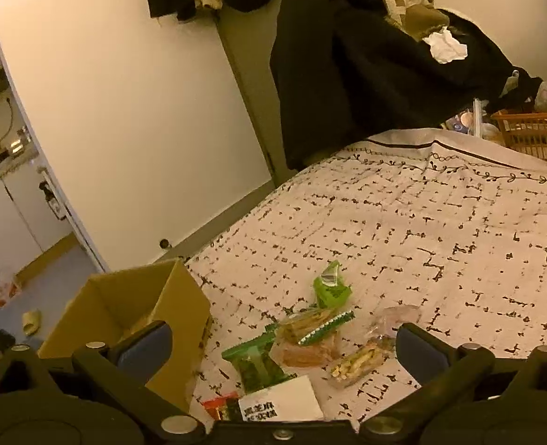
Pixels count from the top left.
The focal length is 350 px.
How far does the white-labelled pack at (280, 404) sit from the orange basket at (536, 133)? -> around 48.7 centimeters
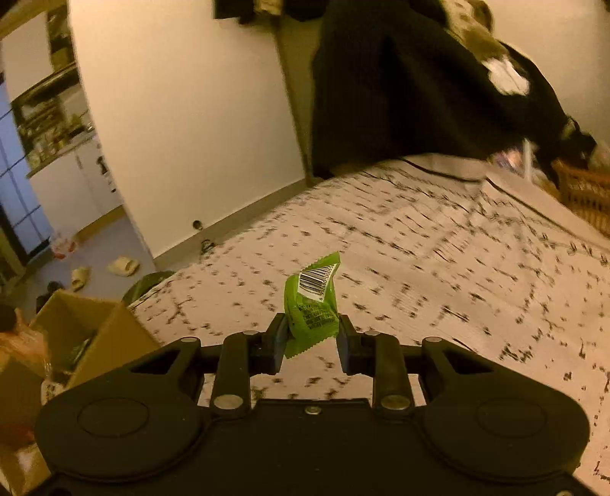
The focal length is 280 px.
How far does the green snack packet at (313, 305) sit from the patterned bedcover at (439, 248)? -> around 19.7 centimeters
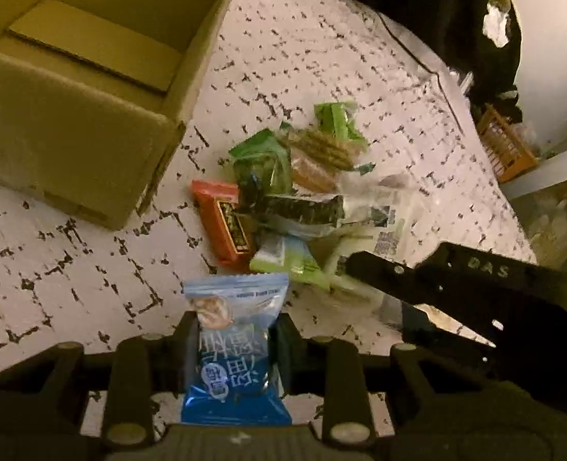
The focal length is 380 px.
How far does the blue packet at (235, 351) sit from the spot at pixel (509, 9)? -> around 85.4 centimeters
